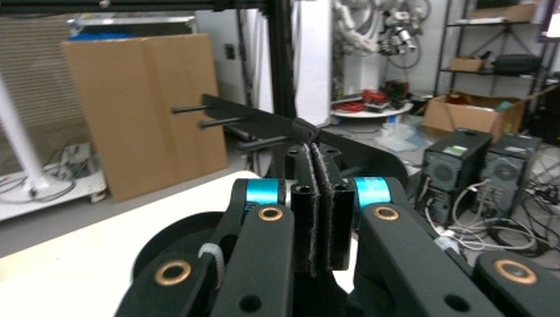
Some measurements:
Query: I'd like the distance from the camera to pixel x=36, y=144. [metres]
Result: In camera coordinates, pixel x=36, y=144 has a depth of 1.93m.
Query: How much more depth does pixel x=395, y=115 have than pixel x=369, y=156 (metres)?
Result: With pixel x=369, y=156 set to zero depth, pixel x=395, y=115 sits at 2.55m.
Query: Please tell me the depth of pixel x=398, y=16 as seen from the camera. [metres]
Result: Measured from the camera, pixel x=398, y=16 is 2.60m away.
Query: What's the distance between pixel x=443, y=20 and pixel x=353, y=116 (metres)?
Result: The segment joining pixel x=443, y=20 and pixel x=353, y=116 has a length of 1.29m.
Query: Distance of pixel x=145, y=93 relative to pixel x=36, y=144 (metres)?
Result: Going straight from pixel x=36, y=144 to pixel x=145, y=93 covers 0.98m.
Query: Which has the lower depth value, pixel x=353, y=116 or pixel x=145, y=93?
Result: When pixel x=353, y=116 and pixel x=145, y=93 are compared by distance to the camera, the closer is pixel x=145, y=93.
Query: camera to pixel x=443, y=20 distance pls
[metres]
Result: The camera is separated from pixel x=443, y=20 by 2.74m.
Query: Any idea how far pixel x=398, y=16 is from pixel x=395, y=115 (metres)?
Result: As the crow flies, pixel x=398, y=16 to pixel x=395, y=115 is 0.90m.
